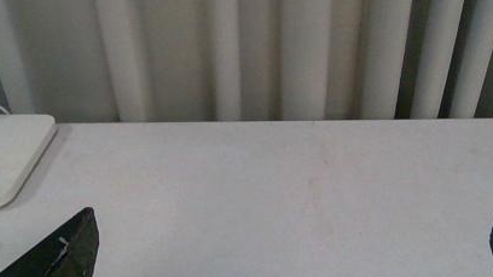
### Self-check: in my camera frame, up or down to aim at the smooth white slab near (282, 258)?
In the picture, down.

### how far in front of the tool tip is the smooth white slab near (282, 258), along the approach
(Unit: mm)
Approx. 215 mm.

